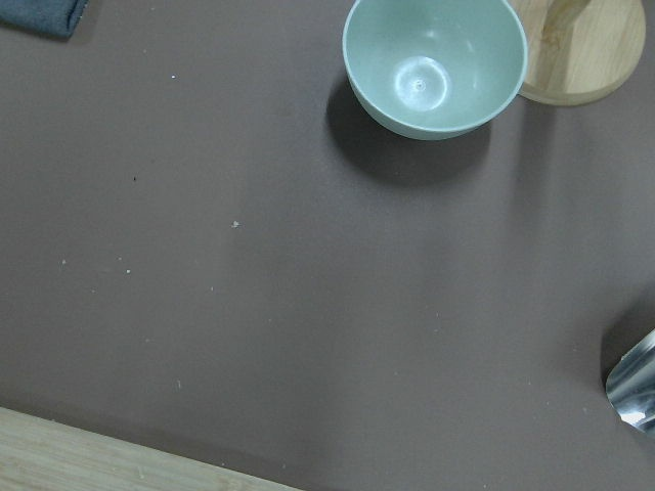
A string stretched from the spot at (170, 411) to the spot at (379, 423) would measure 15.0 centimeters.
Going straight from the spot at (564, 37) to the spot at (606, 465) covers 33.3 centimeters.
The spot at (332, 114) lies at a distance from the spot at (19, 459) of about 33.8 centimeters.
The camera's distance to the spot at (223, 414) comes out to 33.9 centimeters.
From the lens, the spot at (332, 114) is about 38.5 centimeters away.
The picture puts the spot at (19, 459) at a depth of 32.2 centimeters.
The depth of the spot at (606, 465) is 33.4 centimeters.
The camera's distance to the spot at (379, 423) comes out to 33.8 centimeters.
